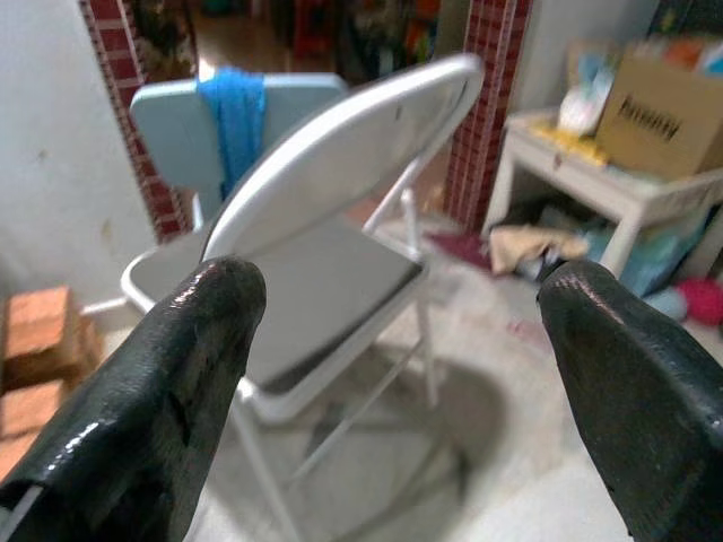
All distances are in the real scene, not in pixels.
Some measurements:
A straight line from the point at column 584, row 333 to the point at column 15, row 210 would be 1094 mm long.
The Euclidean distance from the point at column 644, row 347 to the point at column 707, row 75 measures 1155 mm.
From the point at column 585, row 227 to the point at column 642, row 339 it is 1270 mm.
The point at column 584, row 333 is at a depth of 83 mm.
In this photo, of the point at column 585, row 227 and the point at column 484, row 375, the one closer to the camera is the point at column 484, row 375.
The distance between the camera and the point at column 644, row 347 comes out to 69 mm.
